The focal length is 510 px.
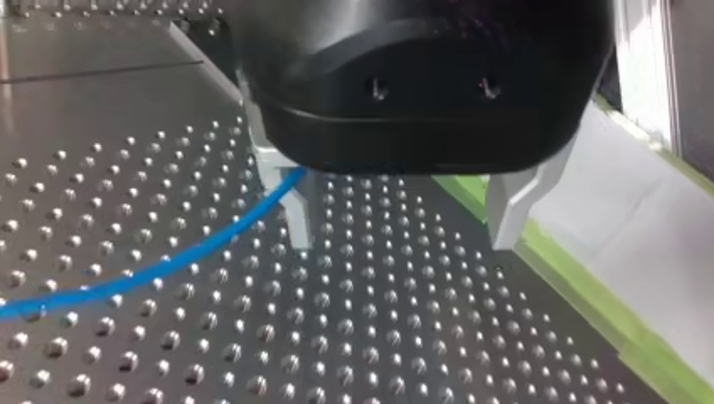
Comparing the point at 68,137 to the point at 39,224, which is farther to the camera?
the point at 68,137

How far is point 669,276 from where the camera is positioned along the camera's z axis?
44.3 centimetres

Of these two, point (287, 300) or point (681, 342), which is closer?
point (287, 300)

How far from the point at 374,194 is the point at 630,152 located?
0.405 metres

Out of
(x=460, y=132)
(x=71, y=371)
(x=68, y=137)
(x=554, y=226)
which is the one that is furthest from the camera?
(x=554, y=226)

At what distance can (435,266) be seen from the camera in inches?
13.30

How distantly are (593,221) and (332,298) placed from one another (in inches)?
11.50

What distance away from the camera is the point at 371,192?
0.367 meters

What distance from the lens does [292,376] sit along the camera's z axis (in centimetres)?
24.4

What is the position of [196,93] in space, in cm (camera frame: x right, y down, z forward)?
(-12.0, -9.0, 37.0)

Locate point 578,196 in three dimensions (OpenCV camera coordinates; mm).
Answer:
(205, -21, 488)

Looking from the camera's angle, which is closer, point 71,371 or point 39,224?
point 71,371

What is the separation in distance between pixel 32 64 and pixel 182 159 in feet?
0.380

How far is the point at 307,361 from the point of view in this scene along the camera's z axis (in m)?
0.253

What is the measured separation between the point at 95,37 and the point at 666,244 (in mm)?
514

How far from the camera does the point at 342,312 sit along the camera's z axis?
0.282 metres

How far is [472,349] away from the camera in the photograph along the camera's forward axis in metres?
0.299

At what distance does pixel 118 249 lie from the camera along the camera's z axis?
25.6 cm

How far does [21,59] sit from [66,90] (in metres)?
0.038

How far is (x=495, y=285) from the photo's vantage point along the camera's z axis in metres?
0.348

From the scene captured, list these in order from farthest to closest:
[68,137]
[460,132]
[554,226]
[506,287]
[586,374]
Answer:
1. [554,226]
2. [506,287]
3. [586,374]
4. [68,137]
5. [460,132]

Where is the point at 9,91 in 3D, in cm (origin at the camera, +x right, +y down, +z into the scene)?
(-20.9, -7.5, 30.2)

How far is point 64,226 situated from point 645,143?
65.5 centimetres
